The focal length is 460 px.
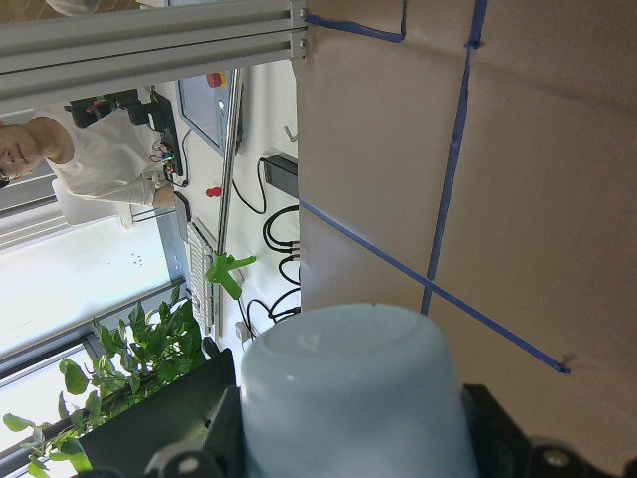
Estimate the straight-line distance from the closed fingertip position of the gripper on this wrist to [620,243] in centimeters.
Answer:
28.5

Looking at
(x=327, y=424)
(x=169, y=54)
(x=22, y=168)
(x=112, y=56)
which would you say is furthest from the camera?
(x=22, y=168)

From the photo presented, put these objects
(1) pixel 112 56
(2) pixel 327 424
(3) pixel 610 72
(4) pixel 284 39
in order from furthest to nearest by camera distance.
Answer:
1. (4) pixel 284 39
2. (1) pixel 112 56
3. (3) pixel 610 72
4. (2) pixel 327 424

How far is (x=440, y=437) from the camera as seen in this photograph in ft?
0.379

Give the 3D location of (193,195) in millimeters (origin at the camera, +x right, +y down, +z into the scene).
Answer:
(-327, -112, 1194)

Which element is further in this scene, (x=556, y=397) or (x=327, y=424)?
(x=556, y=397)

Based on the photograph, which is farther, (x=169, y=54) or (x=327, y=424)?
(x=169, y=54)

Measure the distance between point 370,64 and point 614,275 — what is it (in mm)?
292

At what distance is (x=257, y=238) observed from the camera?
0.989 meters

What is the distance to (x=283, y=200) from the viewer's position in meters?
0.838

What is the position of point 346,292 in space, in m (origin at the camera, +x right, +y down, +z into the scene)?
(0.037, 0.076, 0.660)

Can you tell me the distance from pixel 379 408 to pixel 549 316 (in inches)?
14.26

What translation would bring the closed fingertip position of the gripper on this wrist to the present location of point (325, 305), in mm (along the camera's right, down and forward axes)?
(-3, 45, 559)

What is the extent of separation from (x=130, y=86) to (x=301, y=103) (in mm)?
221

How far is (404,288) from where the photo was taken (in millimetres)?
556

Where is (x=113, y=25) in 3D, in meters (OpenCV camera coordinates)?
(-0.173, -0.179, 0.387)

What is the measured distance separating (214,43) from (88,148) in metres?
1.148

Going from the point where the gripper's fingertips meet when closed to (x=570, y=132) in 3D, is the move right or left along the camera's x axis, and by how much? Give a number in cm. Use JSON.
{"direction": "right", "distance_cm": 17.3}

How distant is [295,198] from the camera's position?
0.808 metres

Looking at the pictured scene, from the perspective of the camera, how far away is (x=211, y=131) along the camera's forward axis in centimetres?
91.2

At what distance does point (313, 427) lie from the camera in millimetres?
107

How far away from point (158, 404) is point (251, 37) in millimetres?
713

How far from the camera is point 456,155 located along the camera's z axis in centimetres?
42.9

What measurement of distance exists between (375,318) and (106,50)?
0.370 meters

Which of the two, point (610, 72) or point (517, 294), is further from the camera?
point (517, 294)

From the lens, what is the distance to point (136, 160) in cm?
151.7

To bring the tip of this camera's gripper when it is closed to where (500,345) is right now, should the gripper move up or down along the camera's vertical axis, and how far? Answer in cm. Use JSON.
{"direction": "down", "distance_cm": 5.0}
